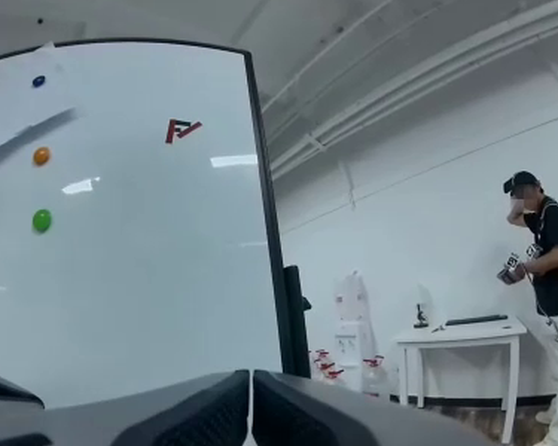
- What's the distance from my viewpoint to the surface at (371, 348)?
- The camera is 2.01 metres from the surface at (371, 348).
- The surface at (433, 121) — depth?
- Close to 2.10 metres.
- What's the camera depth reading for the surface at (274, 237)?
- I'd say 0.36 metres.
